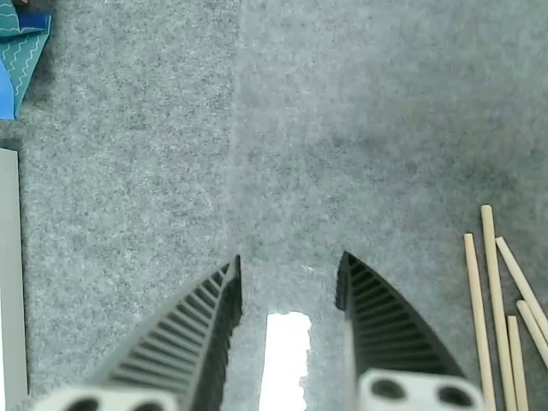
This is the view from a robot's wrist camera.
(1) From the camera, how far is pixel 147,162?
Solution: approximately 278 mm
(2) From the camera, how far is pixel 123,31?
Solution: approximately 281 mm
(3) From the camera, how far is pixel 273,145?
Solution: approximately 263 mm
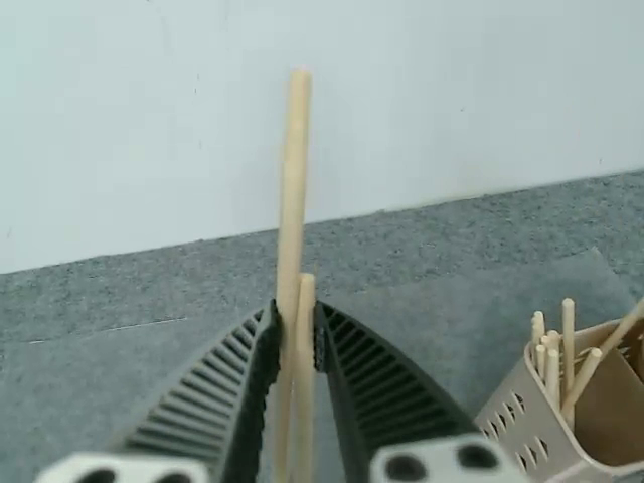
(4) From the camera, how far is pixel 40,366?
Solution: approximately 411 mm
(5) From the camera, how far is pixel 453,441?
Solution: approximately 78 mm
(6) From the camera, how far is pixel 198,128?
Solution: approximately 413 mm
